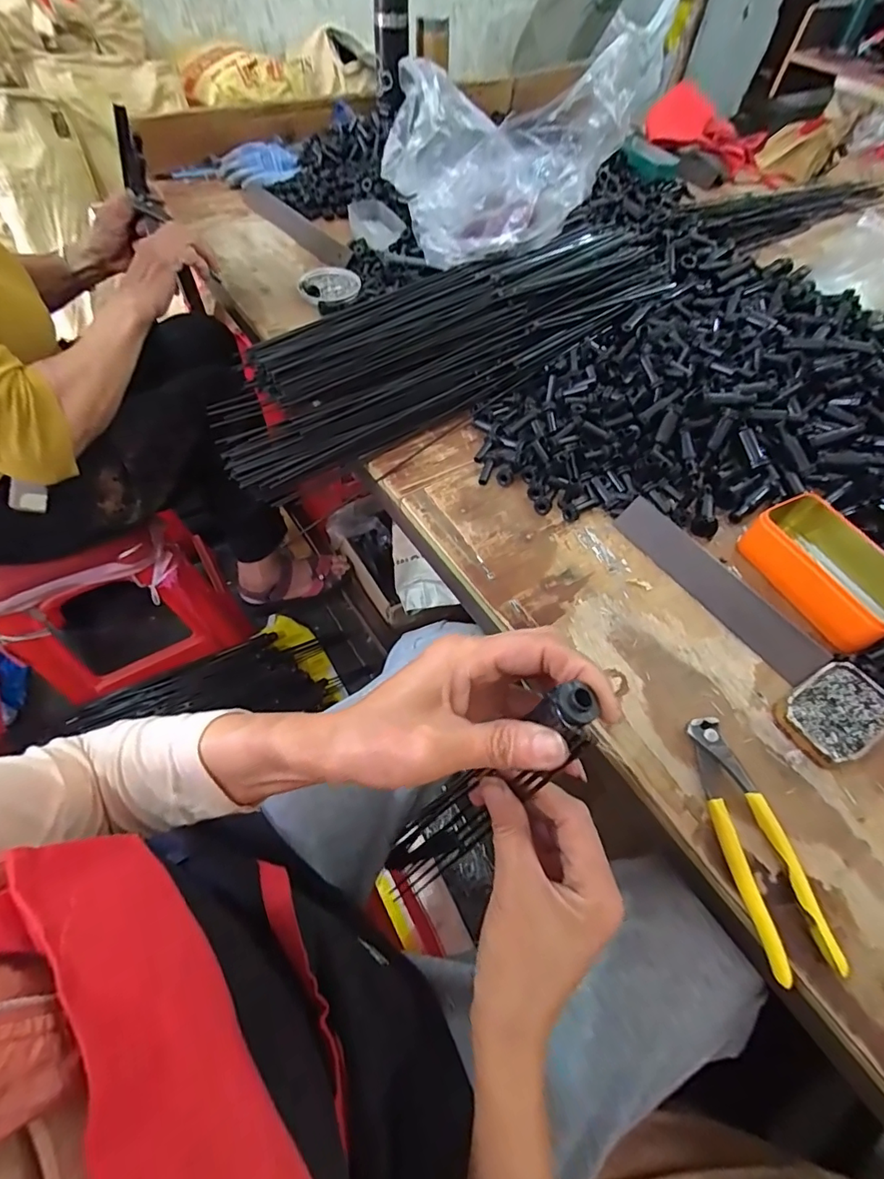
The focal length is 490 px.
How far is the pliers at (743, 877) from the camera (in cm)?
35.9
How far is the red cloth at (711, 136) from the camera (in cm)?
101.5
